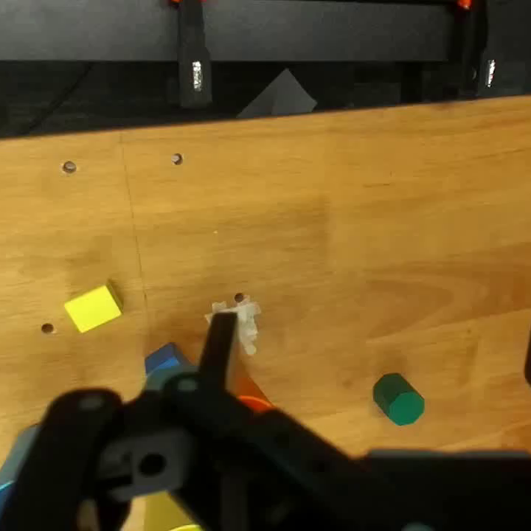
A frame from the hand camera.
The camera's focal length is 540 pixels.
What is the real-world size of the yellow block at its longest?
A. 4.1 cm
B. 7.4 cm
A
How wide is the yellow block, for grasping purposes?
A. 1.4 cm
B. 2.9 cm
B
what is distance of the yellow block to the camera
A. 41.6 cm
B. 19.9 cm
A
